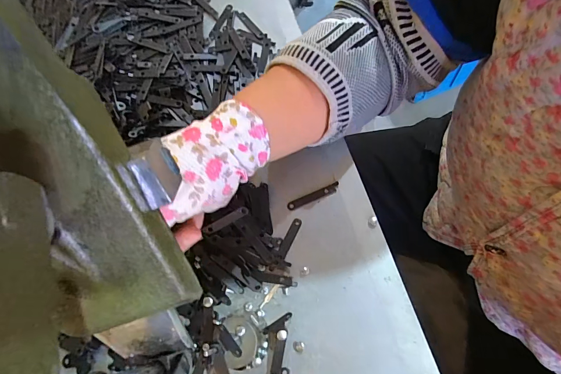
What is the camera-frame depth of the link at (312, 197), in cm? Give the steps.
Edges: (287, 208), (338, 186)
True span across the line of sight ≈ 5.4 cm
Apparent span = √((338 - 287)² + (208 - 186)²) = 56 px
Focal length ≈ 330 px
Depth = focal length × true span / apparent span = 330 × 5.4 / 56 = 31.8 cm
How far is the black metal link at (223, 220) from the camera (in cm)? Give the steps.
Edges: (204, 233), (247, 208)
True span across the line of sight ≈ 4.5 cm
Apparent span = √((247 - 204)² + (233 - 208)²) = 50 px
Depth = focal length × true span / apparent span = 330 × 4.5 / 50 = 29.7 cm
